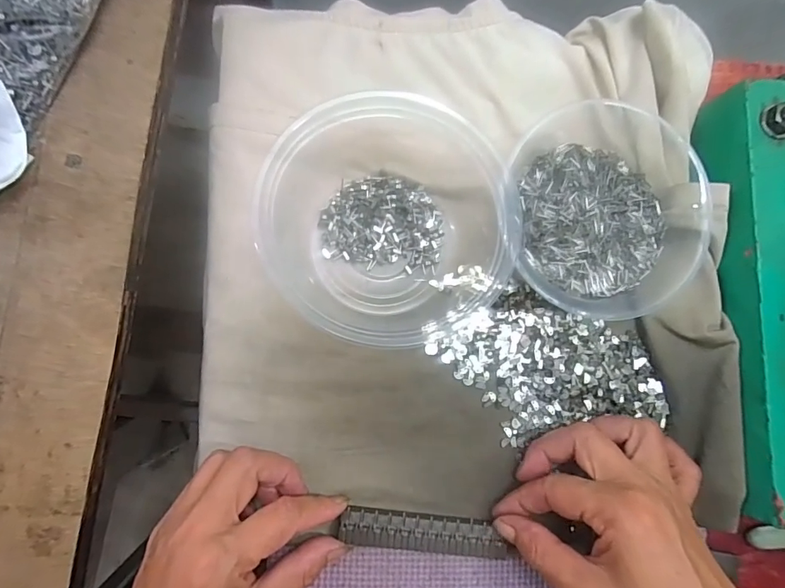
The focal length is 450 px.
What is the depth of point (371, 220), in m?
0.233
